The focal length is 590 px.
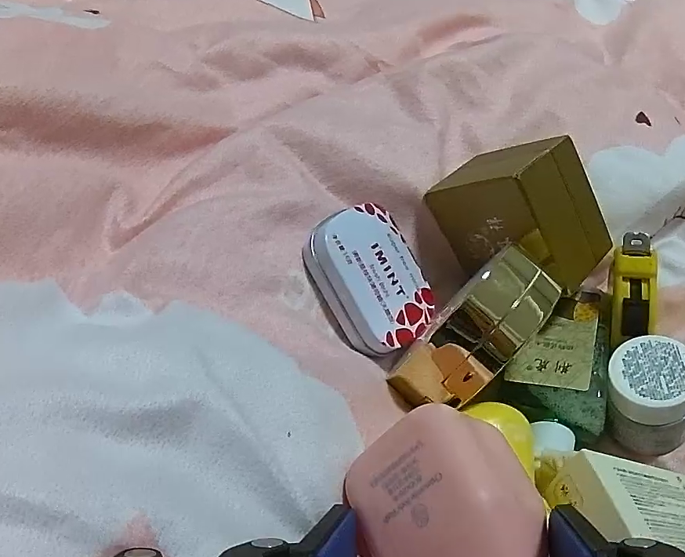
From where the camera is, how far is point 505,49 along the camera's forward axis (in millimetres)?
340

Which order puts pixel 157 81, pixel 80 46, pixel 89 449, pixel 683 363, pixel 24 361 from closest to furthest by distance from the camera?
1. pixel 89 449
2. pixel 24 361
3. pixel 683 363
4. pixel 80 46
5. pixel 157 81

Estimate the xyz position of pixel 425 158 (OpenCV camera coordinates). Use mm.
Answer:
(39, -59, 280)

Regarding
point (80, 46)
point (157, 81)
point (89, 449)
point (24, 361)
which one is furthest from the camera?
point (157, 81)

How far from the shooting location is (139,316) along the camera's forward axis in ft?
0.56

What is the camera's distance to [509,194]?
228 mm

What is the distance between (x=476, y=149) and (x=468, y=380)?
0.14 metres

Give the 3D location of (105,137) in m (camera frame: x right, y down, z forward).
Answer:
(-0.102, -0.062, 0.231)

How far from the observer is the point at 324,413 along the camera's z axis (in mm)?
167

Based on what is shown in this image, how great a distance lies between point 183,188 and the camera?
0.764 feet

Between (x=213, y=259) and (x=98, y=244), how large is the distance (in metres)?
0.04

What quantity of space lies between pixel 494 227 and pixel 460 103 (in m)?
0.10

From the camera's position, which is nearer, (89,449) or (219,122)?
(89,449)

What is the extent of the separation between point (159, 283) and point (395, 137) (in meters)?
0.14

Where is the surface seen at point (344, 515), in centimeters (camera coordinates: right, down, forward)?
(-0.1, 5.6, 13.2)

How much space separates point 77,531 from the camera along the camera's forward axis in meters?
0.10

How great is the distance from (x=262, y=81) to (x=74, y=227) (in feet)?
0.49

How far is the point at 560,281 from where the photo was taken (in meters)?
0.23

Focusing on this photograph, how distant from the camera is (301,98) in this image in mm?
304

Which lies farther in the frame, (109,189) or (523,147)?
(523,147)

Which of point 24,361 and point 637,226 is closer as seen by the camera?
point 24,361

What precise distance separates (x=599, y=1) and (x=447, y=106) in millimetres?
334

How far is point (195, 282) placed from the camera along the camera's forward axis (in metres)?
0.20
